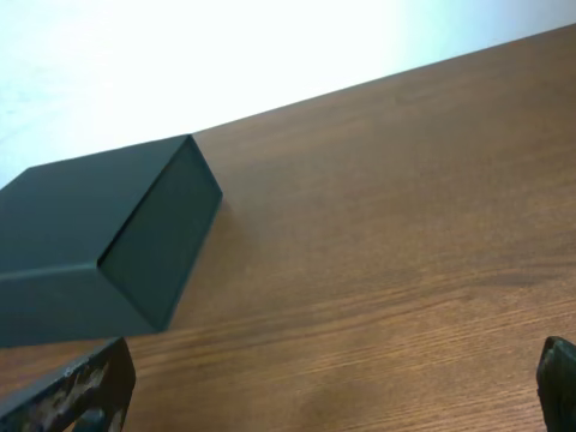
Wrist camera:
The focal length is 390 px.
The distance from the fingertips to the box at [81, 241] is 0.267 meters.
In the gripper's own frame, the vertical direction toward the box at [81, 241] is down.
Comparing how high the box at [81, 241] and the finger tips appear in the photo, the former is higher.
